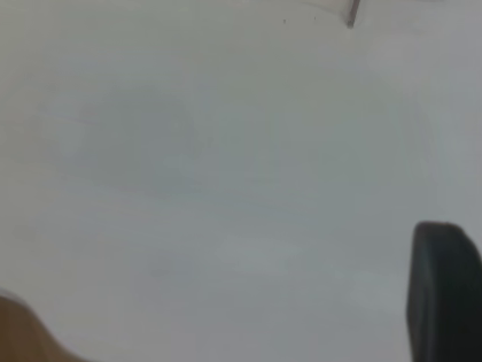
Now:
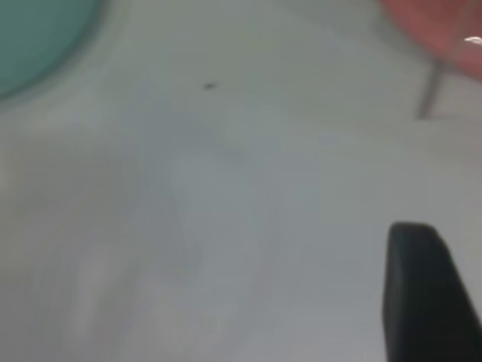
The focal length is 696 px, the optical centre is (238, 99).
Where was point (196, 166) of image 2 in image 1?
[46, 31]
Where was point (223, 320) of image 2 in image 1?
[74, 151]
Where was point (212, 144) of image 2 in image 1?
[61, 13]
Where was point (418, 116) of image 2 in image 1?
out of view
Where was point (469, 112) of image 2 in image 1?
out of view
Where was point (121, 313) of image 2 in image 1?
out of view
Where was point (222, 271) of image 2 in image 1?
[72, 113]
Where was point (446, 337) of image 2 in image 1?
on the gripper
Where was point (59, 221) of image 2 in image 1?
out of view
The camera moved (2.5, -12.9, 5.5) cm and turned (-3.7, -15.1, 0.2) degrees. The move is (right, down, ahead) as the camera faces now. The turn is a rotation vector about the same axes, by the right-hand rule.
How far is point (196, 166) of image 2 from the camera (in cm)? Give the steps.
In image 1: (46, 31)
Lens distortion: small
Without the rotation = (46, 31) rotated by (3.7, 15.1, -0.2) degrees = (233, -11)
Disparity in y = -11 - 166 = -177 px
Pixels from centre = -11 - 99 = -110 px
Depth = (focal length * move down - pixels from centre * move ahead) / disparity = (696 * (-12.9) - (-110) * 5.5) / (-177) = (-8978.4 - (-605)) / (-177) = -8373.4 / (-177) = 47.3 cm
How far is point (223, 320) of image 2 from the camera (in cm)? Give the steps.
In image 1: (74, 151)
Lens distortion: small
Without the rotation = (74, 151) rotated by (3.7, 15.1, -0.2) degrees = (261, 105)
Disparity in y = 105 - 320 = -215 px
Pixels from centre = 105 - 99 = 6 px
Depth = (focal length * move down - pixels from centre * move ahead) / disparity = (696 * (-12.9) - 6 * 5.5) / (-215) = (-8978.4 - 33) / (-215) = -9011.4 / (-215) = 41.9 cm
